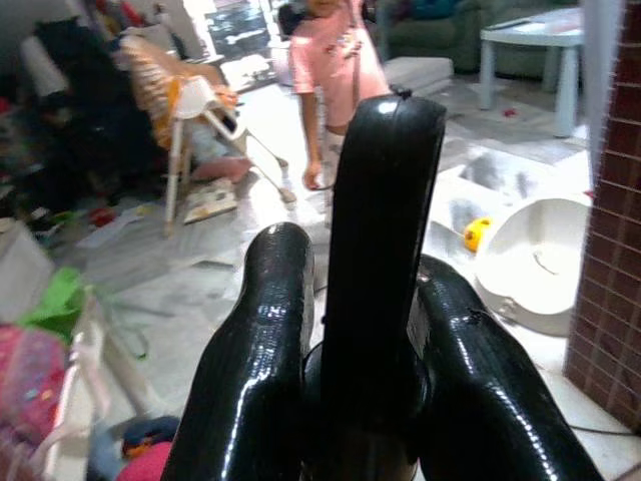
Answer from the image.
Operator: which is nearer, the point at (354, 60) or the point at (67, 364)
A: the point at (67, 364) B: the point at (354, 60)
Robot: A: the point at (67, 364)
Operator: I need the actual distance from the point at (621, 58) to the point at (67, 364), not the on-screen one.
A: 469 millimetres B: 999 millimetres
Robot: B: 999 millimetres
Operator: Please tell me the depth of the point at (521, 316) as seen from the camera.
A: 252 millimetres B: 1028 millimetres C: 509 millimetres
Robot: B: 1028 millimetres
Operator: For the point at (621, 58) and the point at (131, 421), which is farther from the camera?
A: the point at (131, 421) B: the point at (621, 58)
Robot: A: the point at (131, 421)
Operator: how far away is the point at (611, 246) from the camera in this shot
A: 7004 millimetres B: 3212 millimetres C: 675 millimetres D: 1473 millimetres
Robot: C: 675 millimetres
Operator: Can you tell how far the point at (526, 300) is from the camera?
A: 1025 millimetres B: 662 millimetres
Robot: A: 1025 millimetres
Operator: Between the point at (131, 421) and the point at (521, 316), how far is it?
A: 4396 millimetres B: 1050 millimetres C: 2149 millimetres D: 8992 millimetres
Robot: B: 1050 millimetres
